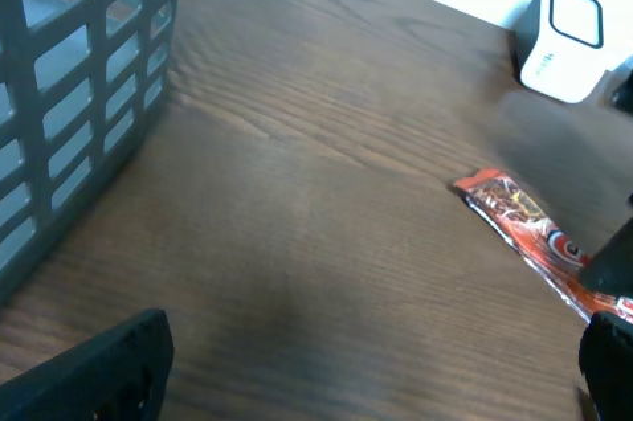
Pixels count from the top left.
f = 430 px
Sideways, where's the red candy packet at (495,197) compared to the fingertips? Answer: 0.097 m right.
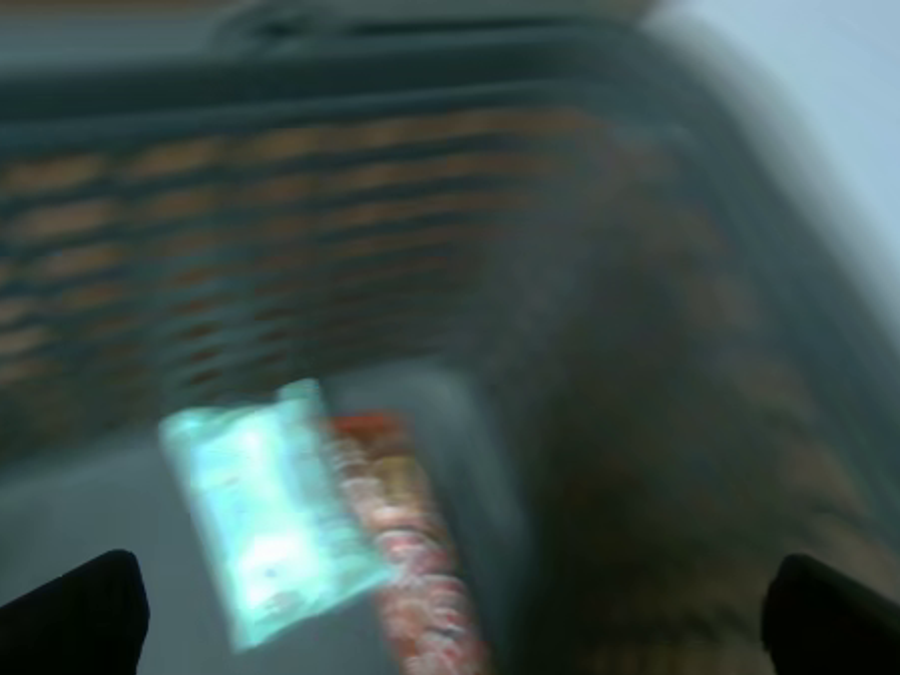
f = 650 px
Sideways, where's the brown snack bar at (427,609) compared to the fingertips? Answer: 0.013 m left.
